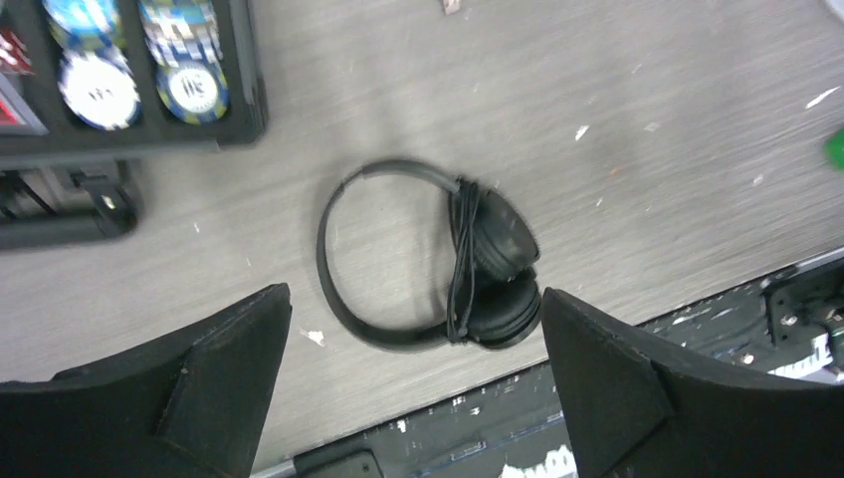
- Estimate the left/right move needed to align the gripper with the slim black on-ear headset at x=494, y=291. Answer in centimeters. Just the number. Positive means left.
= -5.7
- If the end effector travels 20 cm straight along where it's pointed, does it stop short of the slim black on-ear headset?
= No.
